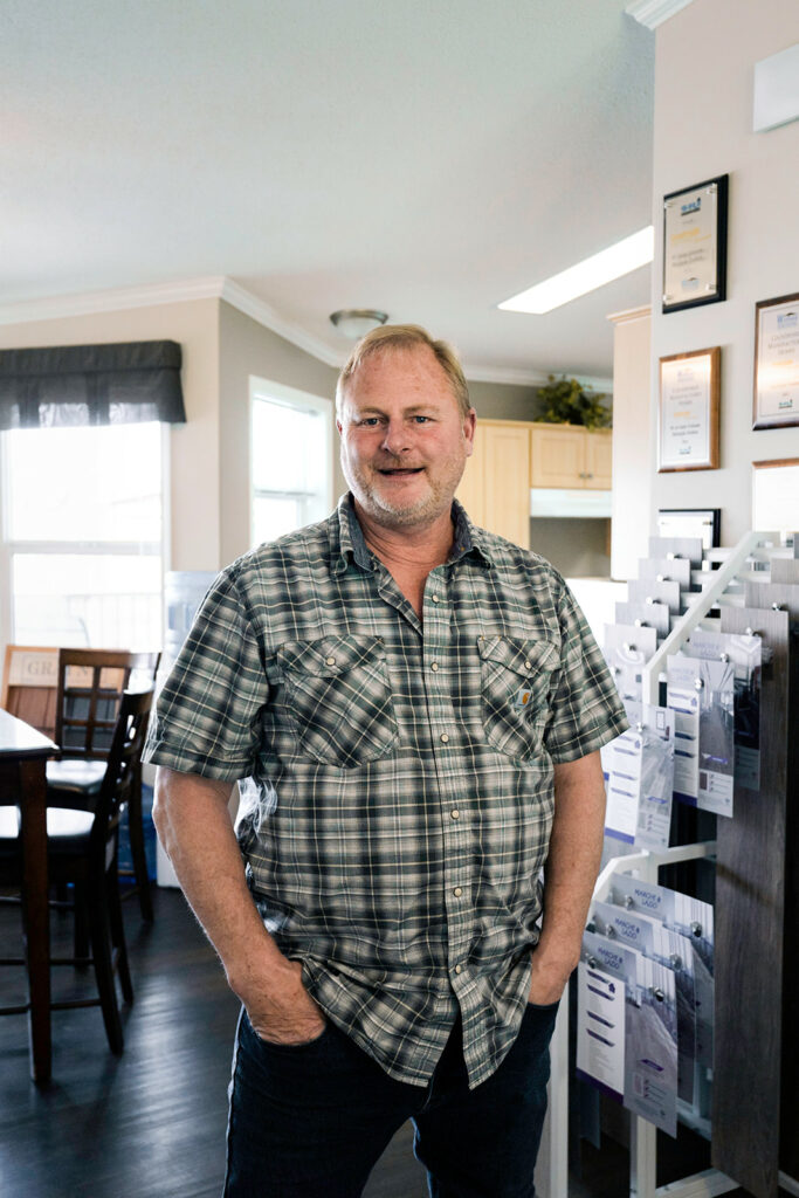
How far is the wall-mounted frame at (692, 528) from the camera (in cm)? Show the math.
Edge pixels: (656, 528), (720, 528)
True size ~ 14.6 cm
Apparent size = 720 - 656 = 64 px
Focal length ~ 900 px
Depth = focal length * true size / apparent size = 900 * 14.6 / 64 = 205.3 cm
